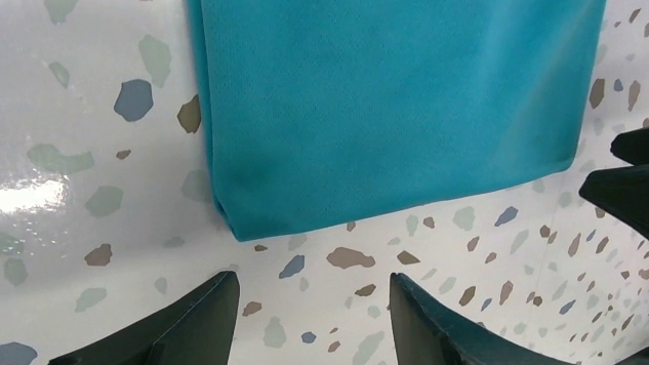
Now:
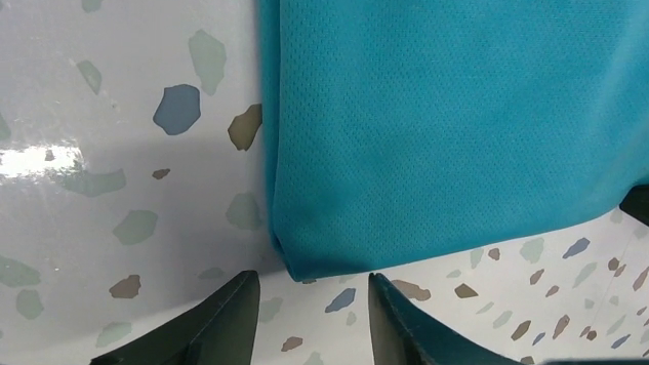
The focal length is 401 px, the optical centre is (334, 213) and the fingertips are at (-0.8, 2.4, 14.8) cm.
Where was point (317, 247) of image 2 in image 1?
[255, 212]
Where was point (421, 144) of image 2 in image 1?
[335, 118]
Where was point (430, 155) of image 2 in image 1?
[344, 128]
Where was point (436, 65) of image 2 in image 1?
[339, 52]
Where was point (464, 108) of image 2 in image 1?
[368, 87]
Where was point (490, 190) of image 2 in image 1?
[400, 156]
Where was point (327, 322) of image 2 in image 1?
[282, 288]
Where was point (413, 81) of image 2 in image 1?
[321, 66]
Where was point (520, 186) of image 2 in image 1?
[426, 152]
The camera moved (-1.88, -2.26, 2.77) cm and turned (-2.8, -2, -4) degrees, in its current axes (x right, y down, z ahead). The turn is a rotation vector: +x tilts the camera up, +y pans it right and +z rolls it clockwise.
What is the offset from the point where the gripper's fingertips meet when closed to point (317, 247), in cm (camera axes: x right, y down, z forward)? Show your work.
In image 1: (255, 212)
Lens distortion: small
Corrected for the turn = (255, 212) rotated by (2.8, 2, 4) degrees = (270, 187)
Shift in y = 187 - 247 = -60 px
Pixels from centre = 187 - 213 = -26 px
Depth = (focal length * move down - pixels from centre * move ahead) / shift = (401 * (-2.26) - (-26) * 2.77) / (-60) = (-906.26 - (-72.02)) / (-60) = -834.24 / (-60) = 13.9 cm
Right of the camera = (x - centre x) * depth / focal length = (317 - 334) * 13.9 / 401 = -0.6 cm
Down from the camera = (y - centre y) * depth / focal length = (247 - 213) * 13.9 / 401 = 1.2 cm
From the fingertips = (right, down, depth) - fingertips = (-0.6, 1.2, 13.9) - (-0.8, 2.4, 14.8) = (0.2, -1.2, -0.9) cm
Between the fingers? maybe
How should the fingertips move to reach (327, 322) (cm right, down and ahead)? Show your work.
In image 1: (282, 288)
Lens distortion: small
Corrected for the turn = (282, 288) rotated by (2.8, 2, 4) degrees = (292, 264)
Shift in y = 264 - 322 = -58 px
Pixels from centre = 264 - 213 = 51 px
Depth = (focal length * move down - pixels from centre * move ahead) / shift = (401 * (-2.26) - 51 * 2.77) / (-58) = (-906.26 - 141.27) / (-58) = -1047.53 / (-58) = 18.1 cm
Right of the camera = (x - centre x) * depth / focal length = (327 - 334) * 18.1 / 401 = -0.3 cm
Down from the camera = (y - centre y) * depth / focal length = (322 - 213) * 18.1 / 401 = 4.9 cm
From the fingertips = (right, down, depth) - fingertips = (-0.3, 4.9, 18.1) - (-0.8, 2.4, 14.8) = (0.5, 2.5, 3.3) cm
Between the fingers? no
